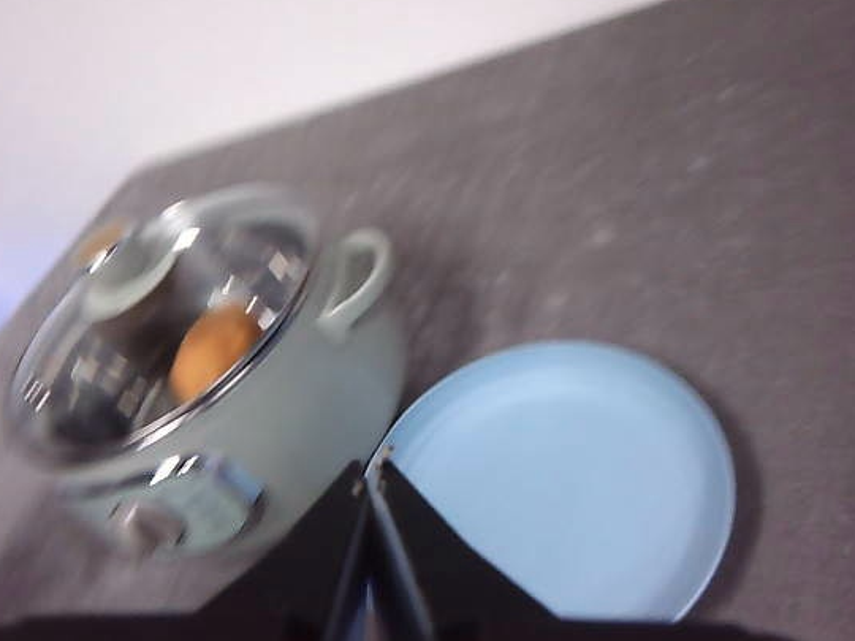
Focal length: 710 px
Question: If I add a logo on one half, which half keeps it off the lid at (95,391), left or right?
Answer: Right.

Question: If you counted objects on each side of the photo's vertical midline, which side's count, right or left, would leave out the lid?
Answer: Right.

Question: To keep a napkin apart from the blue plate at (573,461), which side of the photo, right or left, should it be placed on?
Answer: Left.

